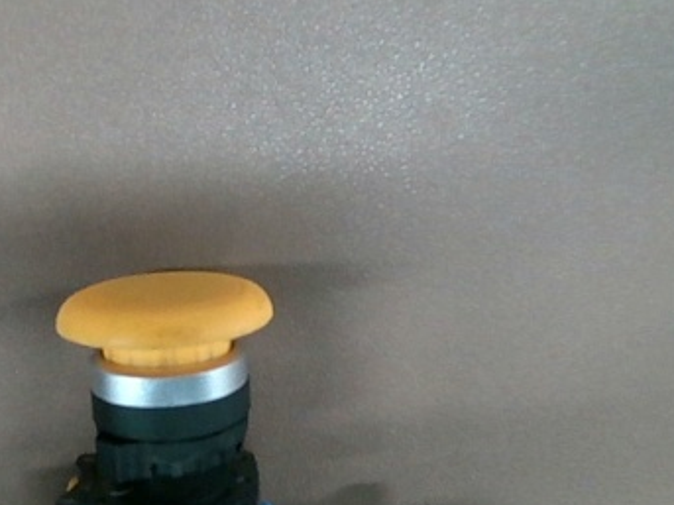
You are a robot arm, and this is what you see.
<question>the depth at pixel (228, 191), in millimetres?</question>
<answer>157</answer>
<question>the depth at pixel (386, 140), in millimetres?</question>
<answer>160</answer>
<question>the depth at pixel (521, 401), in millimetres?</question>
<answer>170</answer>
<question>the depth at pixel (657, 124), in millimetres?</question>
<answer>168</answer>
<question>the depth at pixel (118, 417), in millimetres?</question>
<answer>136</answer>
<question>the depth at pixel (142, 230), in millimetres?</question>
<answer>155</answer>
